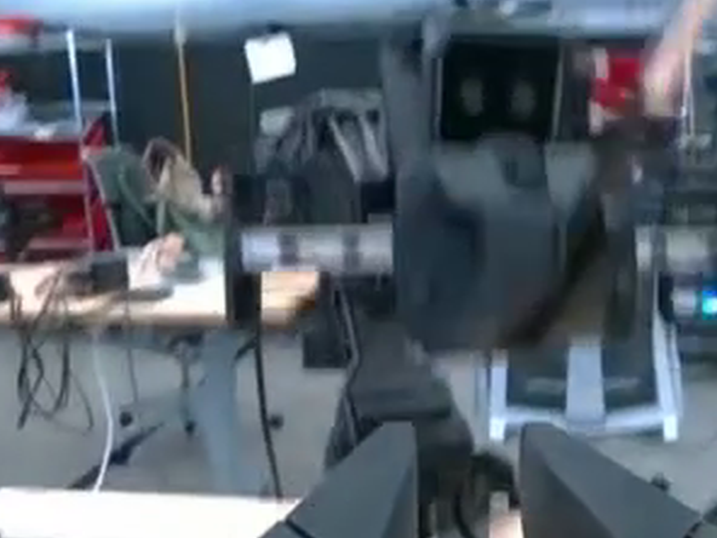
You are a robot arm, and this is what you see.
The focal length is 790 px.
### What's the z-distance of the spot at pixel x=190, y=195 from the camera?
2952 millimetres.

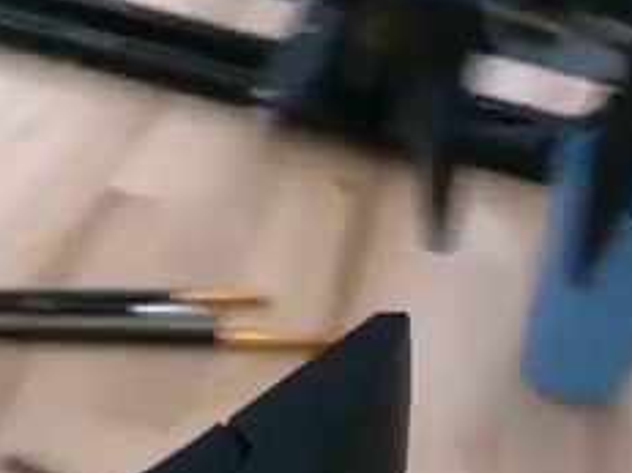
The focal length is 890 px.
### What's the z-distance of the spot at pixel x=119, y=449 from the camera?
383 millimetres.

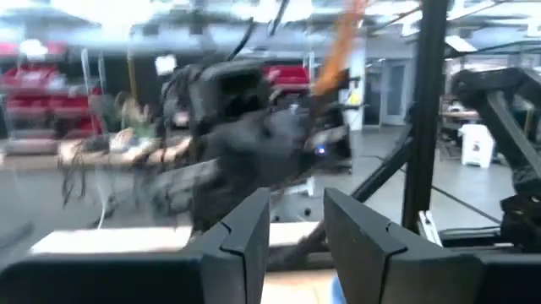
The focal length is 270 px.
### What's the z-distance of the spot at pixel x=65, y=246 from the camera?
563 millimetres.

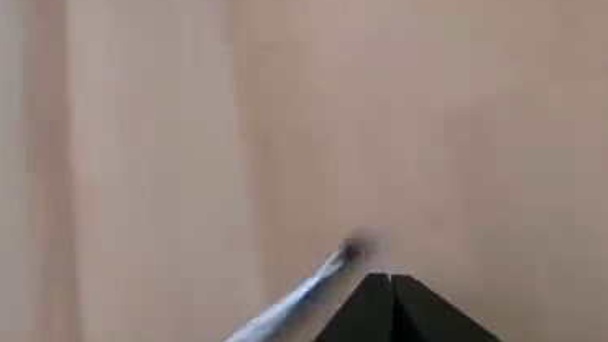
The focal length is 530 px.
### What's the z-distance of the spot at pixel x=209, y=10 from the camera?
147 millimetres.

